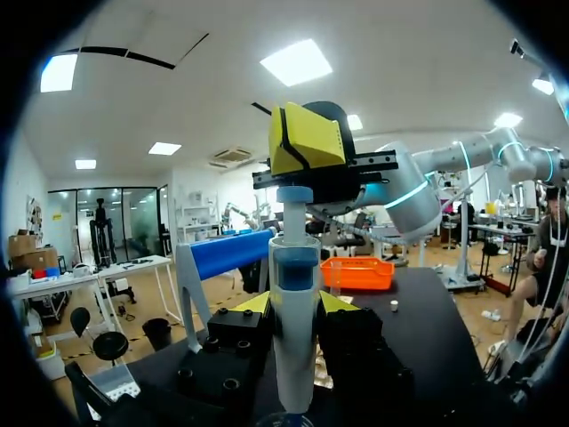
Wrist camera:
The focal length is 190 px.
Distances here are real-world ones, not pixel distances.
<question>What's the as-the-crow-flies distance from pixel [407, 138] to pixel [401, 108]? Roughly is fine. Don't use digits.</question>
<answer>Four feet.</answer>
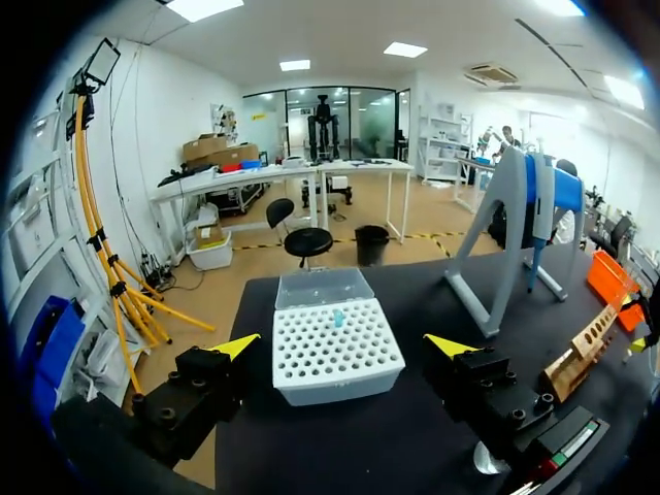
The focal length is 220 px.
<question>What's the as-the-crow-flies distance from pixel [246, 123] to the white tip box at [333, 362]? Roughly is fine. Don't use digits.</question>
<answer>Twenty feet.</answer>
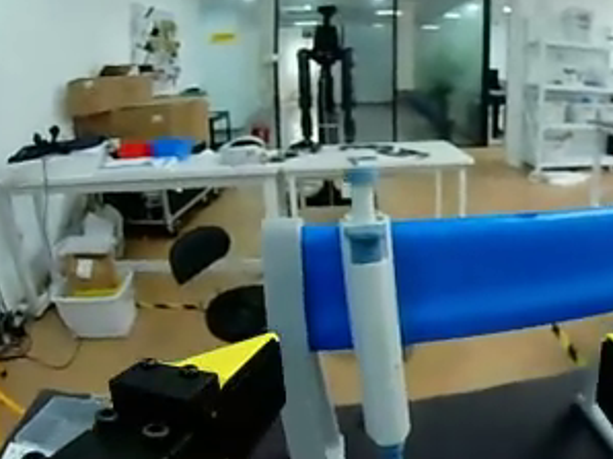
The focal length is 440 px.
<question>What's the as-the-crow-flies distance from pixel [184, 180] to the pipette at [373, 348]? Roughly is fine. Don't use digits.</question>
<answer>Five feet.</answer>
